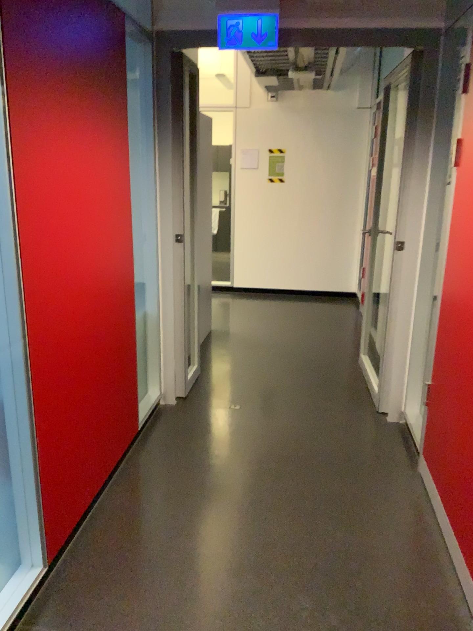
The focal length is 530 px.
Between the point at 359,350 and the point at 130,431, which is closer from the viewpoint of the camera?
the point at 130,431

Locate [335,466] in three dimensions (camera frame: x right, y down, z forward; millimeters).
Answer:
(516, 815, 2732)

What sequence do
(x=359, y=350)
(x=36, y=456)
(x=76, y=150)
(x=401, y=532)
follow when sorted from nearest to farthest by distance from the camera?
(x=36, y=456) → (x=76, y=150) → (x=401, y=532) → (x=359, y=350)

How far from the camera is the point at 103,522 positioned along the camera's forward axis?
2254 mm

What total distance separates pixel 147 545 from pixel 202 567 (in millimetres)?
253

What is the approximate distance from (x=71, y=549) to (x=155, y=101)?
7.49ft

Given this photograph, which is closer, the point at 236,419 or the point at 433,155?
the point at 433,155

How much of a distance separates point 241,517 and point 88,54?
2.00 metres

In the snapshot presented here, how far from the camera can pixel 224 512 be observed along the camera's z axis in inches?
91.9

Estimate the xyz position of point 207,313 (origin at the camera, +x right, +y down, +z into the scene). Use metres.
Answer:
(-0.24, 0.04, 4.42)

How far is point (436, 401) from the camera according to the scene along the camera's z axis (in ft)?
7.89

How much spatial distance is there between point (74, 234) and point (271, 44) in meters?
1.64

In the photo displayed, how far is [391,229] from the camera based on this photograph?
10.2 ft

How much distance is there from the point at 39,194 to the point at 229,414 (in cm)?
198

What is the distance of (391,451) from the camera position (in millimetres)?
2881

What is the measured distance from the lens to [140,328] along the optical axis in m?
2.84

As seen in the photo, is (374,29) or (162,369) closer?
(374,29)

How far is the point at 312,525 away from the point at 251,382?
158cm

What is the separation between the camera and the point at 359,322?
4270 millimetres

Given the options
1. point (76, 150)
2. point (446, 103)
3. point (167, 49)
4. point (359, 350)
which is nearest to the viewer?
point (76, 150)

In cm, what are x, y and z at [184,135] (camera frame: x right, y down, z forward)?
(-30, -103, 315)

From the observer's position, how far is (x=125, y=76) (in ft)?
8.52

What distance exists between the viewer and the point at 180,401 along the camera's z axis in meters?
3.43
